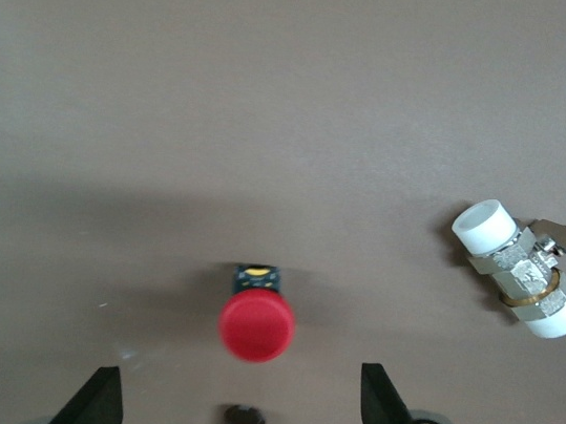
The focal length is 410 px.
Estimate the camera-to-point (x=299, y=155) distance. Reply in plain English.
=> 274 millimeters.
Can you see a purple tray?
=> no
